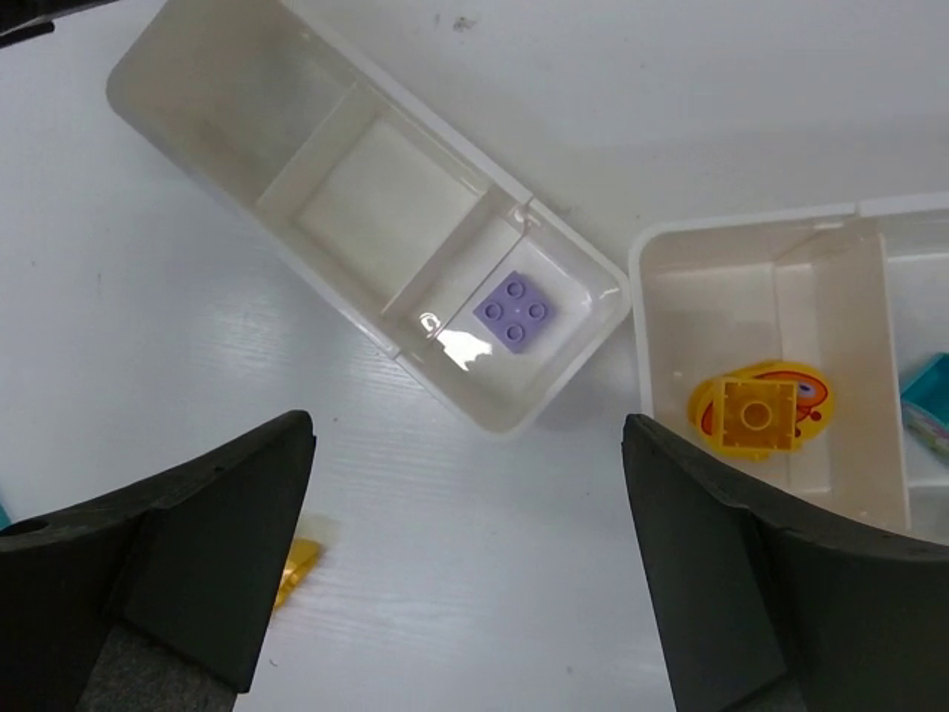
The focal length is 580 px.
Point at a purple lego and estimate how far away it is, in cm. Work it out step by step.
Location: (515, 313)
Edge pixels: (494, 335), (541, 290)
Apparent size = √((541 - 494)² + (335 - 290)²) = 65 px
Actual size ≈ 3.4 cm
Distance = focal length × actual size / apparent size = 580 × 3.4 / 65 = 30.3 cm
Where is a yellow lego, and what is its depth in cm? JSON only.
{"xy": [297, 571], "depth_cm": 31.6}
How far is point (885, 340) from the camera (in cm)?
24.5
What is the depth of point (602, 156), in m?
0.321
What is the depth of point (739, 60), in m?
0.314
